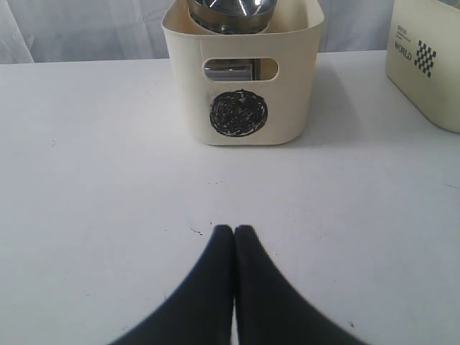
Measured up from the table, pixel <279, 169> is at 0.0 cm.
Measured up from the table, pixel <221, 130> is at 2.7 cm.
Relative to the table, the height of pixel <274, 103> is 6.3 cm.
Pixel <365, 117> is 0.0 cm above the table.
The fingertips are 15.2 cm off the table.
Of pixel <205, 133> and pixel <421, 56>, pixel <205, 133> is lower.
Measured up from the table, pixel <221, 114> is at 5.0 cm.
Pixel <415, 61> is 6.3 cm above the table.
